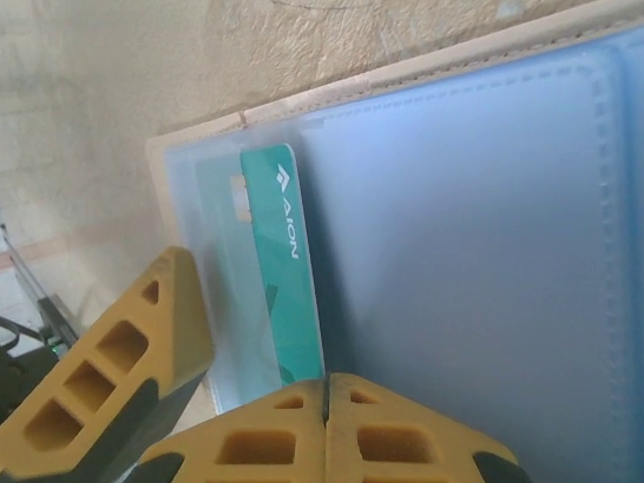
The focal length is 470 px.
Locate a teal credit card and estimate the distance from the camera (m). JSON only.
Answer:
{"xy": [288, 293], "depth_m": 0.106}

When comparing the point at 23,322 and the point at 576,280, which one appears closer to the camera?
the point at 576,280

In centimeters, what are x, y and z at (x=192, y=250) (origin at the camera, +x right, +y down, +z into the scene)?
(-4.0, 0.3, 14.4)

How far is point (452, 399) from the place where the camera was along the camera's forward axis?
86 mm

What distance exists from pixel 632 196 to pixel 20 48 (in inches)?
12.55

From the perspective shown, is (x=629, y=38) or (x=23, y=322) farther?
(x=23, y=322)

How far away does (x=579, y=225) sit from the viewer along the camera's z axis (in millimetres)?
60

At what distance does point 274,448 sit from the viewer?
7.4 centimetres

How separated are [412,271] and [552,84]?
38mm

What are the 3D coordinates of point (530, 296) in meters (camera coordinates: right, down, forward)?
(0.031, 0.008, 0.068)

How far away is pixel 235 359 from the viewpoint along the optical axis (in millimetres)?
140

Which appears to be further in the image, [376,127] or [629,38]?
[376,127]

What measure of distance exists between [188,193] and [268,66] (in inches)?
2.04

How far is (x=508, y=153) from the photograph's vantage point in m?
0.064

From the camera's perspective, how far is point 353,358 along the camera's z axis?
10.5 centimetres

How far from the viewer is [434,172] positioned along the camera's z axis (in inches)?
2.92

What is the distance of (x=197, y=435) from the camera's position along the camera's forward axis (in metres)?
0.070

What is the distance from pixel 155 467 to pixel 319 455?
0.022m
